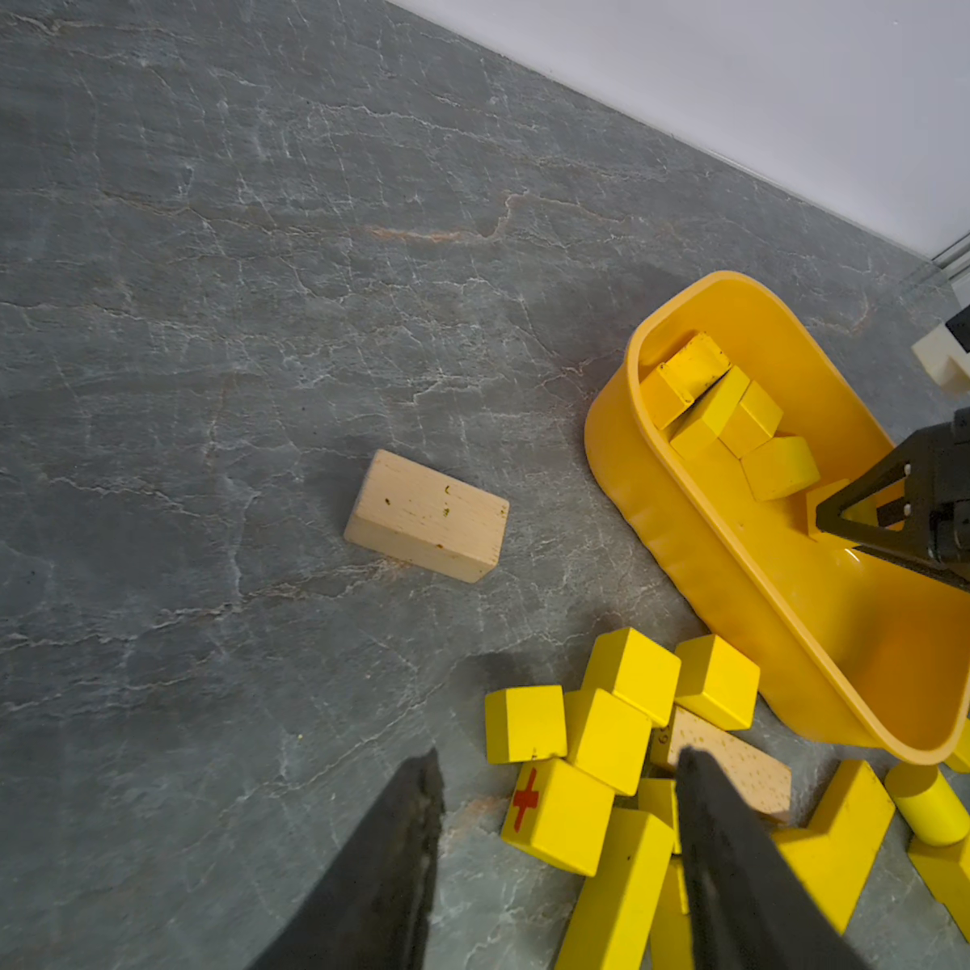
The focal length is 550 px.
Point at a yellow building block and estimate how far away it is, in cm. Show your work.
Position in the image: (557, 816)
Edge pixels: (512, 798), (606, 828)
Size in the image = sqrt((606 - 512)**2 + (828 - 798)**2) = 99 px
Physical size ~ 3.7 cm
Depth = focal length * physical size / size in the image = 550 * 3.7 / 99 = 20.6 cm
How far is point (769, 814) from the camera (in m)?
0.259
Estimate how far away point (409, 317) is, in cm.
28.3
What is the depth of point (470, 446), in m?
0.272
